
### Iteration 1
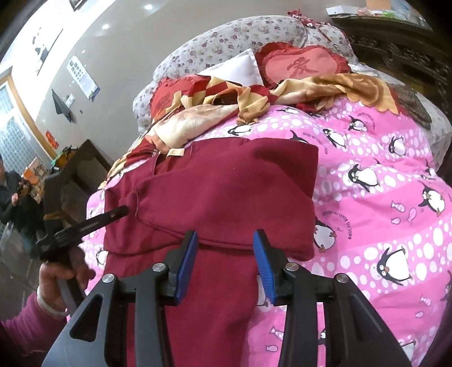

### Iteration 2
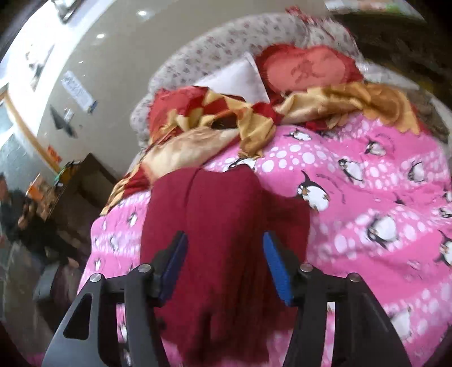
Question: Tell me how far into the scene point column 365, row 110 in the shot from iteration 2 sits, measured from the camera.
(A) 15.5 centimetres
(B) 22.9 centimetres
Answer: (B) 22.9 centimetres

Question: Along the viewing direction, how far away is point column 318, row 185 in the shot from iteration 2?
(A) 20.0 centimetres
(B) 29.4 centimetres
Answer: (A) 20.0 centimetres

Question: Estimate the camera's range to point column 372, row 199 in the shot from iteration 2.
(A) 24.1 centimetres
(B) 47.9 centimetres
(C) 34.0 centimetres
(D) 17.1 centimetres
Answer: (D) 17.1 centimetres

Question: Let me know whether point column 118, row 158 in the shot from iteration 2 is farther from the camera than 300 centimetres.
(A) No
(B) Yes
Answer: (A) No

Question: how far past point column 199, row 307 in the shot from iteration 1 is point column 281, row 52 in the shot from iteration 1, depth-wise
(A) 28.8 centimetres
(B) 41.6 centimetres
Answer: (B) 41.6 centimetres

